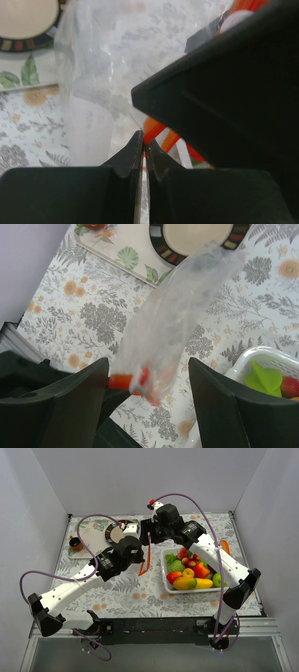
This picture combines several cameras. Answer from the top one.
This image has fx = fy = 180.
How far is point <76, 82> from me, looking through this camera?
Answer:
37.4 centimetres from the camera.
From point <100, 113>, how far is point <152, 145>?
Answer:
Best guess: 29.3 centimetres.
In three-dimensional space, how far apart are point <14, 196> and point <207, 21>?
Answer:
57.3 centimetres
Point <114, 25> — depth?
Answer:
The camera is 42.5 centimetres from point <114, 25>.
what depth is point <207, 21> at
Answer:
I'd estimate 49.9 centimetres.
Determine whether point <185, 62> or point <100, 113> is closer to the camera.
Answer:
That would be point <185, 62>.
Estimate the distance from the camera to point <152, 145>.
Answer:
11.0 centimetres.
